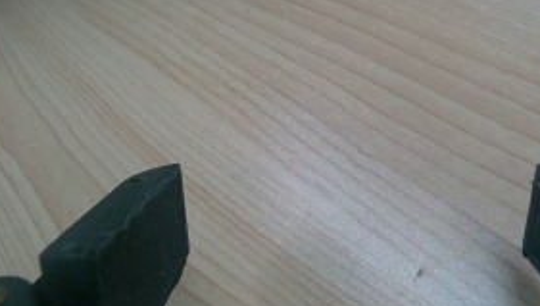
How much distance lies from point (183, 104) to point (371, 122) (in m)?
0.075

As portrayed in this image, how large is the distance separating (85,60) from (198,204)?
110 mm

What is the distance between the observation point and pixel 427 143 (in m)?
0.129

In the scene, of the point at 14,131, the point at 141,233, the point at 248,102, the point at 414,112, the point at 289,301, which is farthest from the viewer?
the point at 14,131

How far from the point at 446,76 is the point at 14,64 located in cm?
20.2

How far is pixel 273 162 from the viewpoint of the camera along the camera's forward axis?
141 mm

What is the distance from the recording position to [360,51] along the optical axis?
163mm

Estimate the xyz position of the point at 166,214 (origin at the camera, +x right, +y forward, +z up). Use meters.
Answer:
(-0.020, 0.086, -0.012)

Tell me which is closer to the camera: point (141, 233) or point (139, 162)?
point (141, 233)

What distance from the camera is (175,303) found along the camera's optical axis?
0.392 ft

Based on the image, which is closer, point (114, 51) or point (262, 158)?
point (262, 158)

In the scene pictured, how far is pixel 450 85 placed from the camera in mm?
140

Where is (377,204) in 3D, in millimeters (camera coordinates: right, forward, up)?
(32, 121, -15)

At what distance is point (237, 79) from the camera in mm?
170

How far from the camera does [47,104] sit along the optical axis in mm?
191

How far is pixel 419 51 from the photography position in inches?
6.07

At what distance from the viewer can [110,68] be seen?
0.644 ft

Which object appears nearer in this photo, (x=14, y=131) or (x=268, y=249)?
(x=268, y=249)

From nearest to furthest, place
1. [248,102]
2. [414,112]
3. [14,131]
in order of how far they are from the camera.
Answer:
[414,112], [248,102], [14,131]

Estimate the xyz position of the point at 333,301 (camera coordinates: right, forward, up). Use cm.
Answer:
(1.7, 10.8, -3.9)

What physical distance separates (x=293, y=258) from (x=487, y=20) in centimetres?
11.9

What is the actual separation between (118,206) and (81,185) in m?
0.089

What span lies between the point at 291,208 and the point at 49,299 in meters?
0.075
